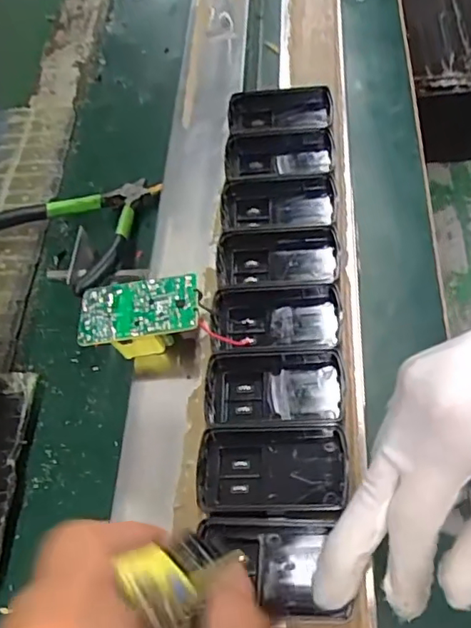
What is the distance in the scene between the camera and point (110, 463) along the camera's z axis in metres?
0.328

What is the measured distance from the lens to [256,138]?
38.7 centimetres

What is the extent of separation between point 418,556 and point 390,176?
320 mm

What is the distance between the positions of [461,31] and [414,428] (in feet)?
5.237

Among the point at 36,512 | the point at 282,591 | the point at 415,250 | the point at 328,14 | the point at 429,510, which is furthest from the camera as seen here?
the point at 328,14

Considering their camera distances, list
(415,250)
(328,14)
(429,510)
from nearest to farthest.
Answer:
(429,510), (415,250), (328,14)

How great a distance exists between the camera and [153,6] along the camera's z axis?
2.045 ft

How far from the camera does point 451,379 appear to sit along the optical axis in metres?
0.192

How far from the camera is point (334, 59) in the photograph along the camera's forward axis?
0.434 meters

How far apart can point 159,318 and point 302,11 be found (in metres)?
0.319

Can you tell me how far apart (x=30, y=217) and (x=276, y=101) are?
195mm

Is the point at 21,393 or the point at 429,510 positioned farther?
the point at 21,393

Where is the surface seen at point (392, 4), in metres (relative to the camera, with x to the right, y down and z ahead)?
(0.157, -0.293, 0.580)

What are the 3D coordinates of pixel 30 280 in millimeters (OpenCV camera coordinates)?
(-143, -18, 415)

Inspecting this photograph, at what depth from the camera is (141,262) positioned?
1.415ft

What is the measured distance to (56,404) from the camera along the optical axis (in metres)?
0.359

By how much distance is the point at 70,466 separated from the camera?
1.081ft

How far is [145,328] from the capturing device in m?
0.287

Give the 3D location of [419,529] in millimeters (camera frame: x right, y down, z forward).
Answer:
(70, 82, 188)

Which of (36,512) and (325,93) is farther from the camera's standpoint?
(325,93)

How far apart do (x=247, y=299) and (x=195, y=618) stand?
0.187 m

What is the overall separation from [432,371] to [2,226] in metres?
0.337

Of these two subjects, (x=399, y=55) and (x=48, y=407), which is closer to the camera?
(x=48, y=407)
